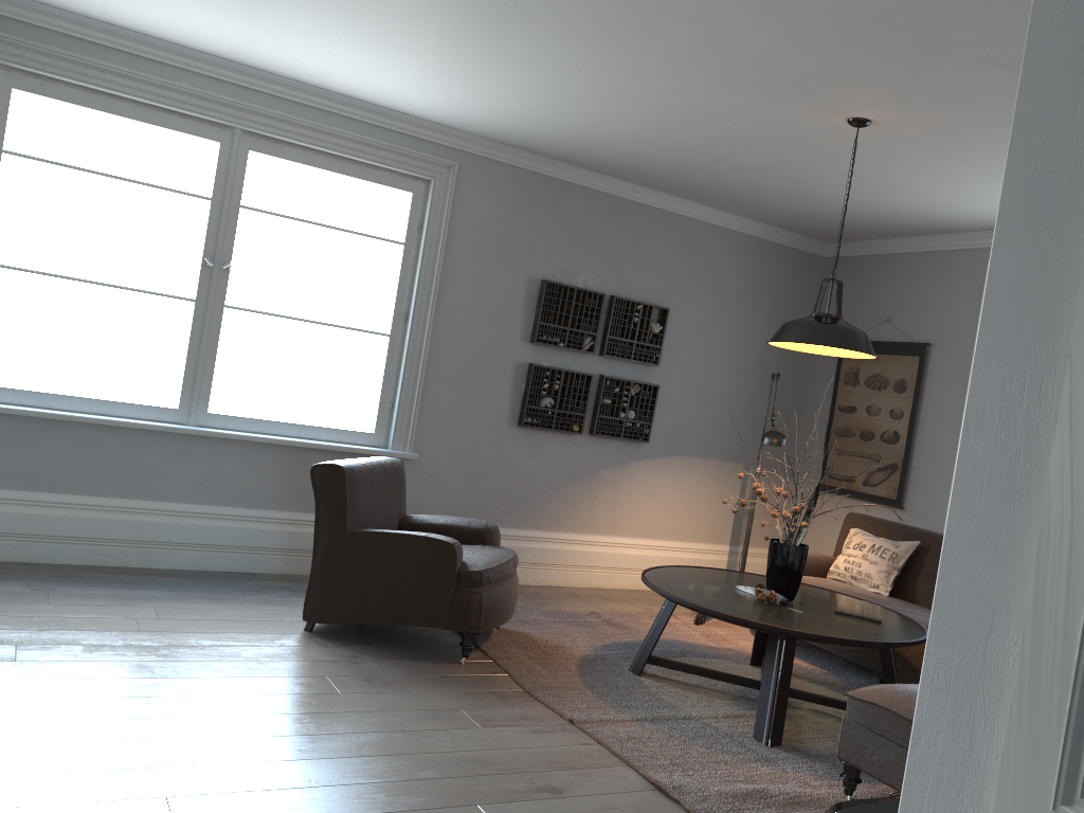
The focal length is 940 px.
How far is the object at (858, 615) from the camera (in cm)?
425.2
